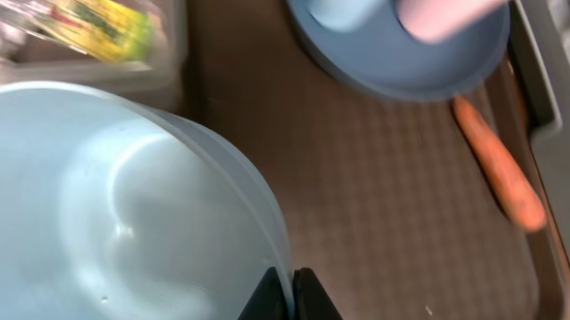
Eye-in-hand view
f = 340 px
<question>Quick one: depth of the surface at <63, 200> in mm?</question>
<answer>133 millimeters.</answer>
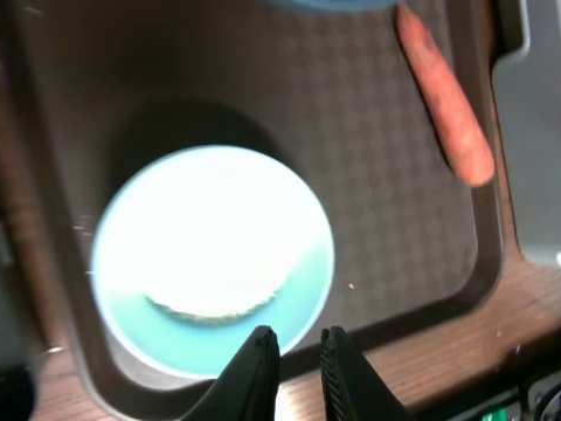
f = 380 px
<question>Quick one: depth of the surface at <387, 46> in mm?</question>
<answer>260 millimeters.</answer>
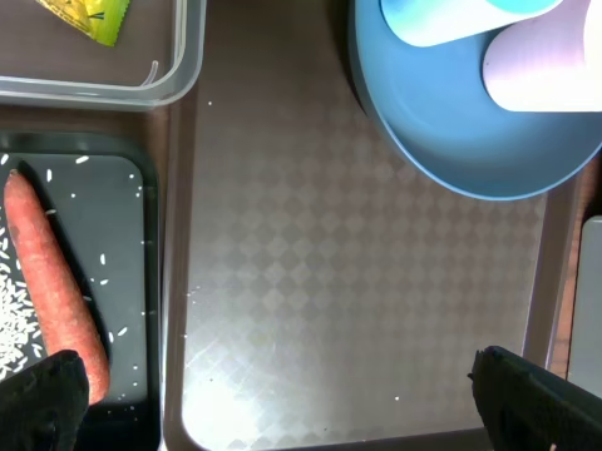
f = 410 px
<question>Quick one: depth of the surface at <532, 296> in mm?</question>
<answer>334 millimeters.</answer>
